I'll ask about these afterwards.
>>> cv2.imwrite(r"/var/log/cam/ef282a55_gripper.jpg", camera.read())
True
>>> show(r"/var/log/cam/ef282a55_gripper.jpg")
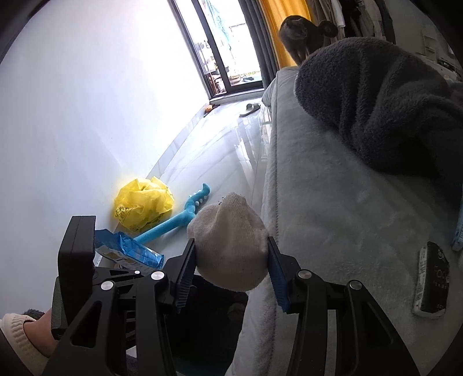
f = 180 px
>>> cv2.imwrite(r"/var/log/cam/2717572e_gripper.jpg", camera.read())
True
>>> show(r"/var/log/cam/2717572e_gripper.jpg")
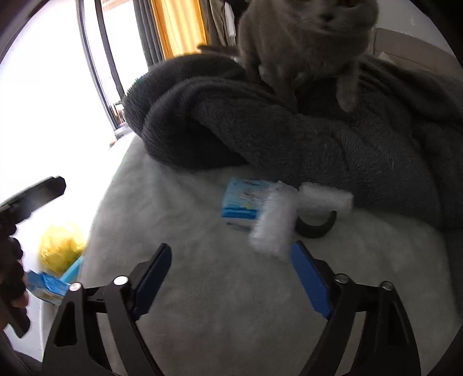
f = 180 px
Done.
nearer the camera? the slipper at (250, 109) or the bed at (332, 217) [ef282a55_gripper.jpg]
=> bed
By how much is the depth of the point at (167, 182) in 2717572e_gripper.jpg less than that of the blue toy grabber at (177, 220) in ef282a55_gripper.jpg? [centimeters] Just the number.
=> 53.9
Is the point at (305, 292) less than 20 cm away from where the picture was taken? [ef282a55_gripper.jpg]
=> Yep.
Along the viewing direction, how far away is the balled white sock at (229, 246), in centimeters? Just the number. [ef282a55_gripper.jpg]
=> 10.3
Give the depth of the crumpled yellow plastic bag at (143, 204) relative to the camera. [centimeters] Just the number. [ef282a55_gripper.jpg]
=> 82.1
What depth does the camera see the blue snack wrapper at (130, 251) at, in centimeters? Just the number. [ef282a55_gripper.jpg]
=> 54.6
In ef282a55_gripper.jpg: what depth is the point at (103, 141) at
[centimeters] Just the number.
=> 76.4
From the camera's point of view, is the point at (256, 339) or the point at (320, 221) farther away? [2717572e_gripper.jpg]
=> point at (320, 221)
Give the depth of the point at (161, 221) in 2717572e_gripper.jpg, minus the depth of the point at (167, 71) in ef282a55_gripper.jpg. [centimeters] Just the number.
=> -103.0
